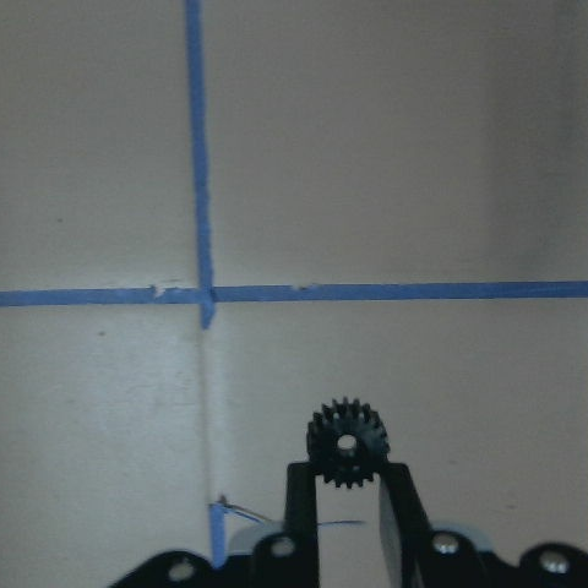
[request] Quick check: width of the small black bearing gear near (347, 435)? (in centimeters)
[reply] 2.1 centimetres.
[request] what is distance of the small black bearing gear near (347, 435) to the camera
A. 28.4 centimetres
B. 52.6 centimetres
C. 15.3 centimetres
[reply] C.
